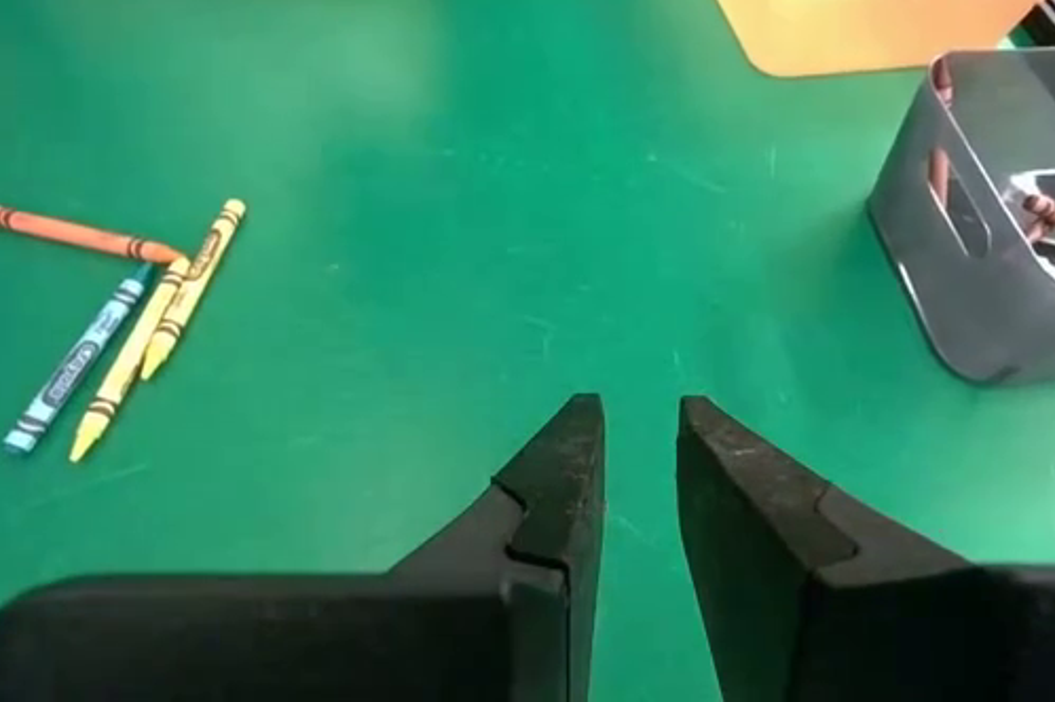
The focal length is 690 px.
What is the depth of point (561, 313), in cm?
31.2
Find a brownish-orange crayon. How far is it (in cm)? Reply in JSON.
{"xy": [34, 225], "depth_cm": 30.0}
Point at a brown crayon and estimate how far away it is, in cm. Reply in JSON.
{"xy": [1041, 206], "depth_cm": 35.3}
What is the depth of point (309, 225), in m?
0.324
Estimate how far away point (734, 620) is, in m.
0.080
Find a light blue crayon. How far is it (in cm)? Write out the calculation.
Pixel: (49, 398)
Edge pixels: (13, 451), (146, 265)
Size in pixels = sqrt((146 - 13)^2 + (451 - 265)^2) = 229 px
Actual size: about 8.7 cm
Depth = focal length * actual size / size in pixels = 690 * 8.7 / 229 = 26.2 cm
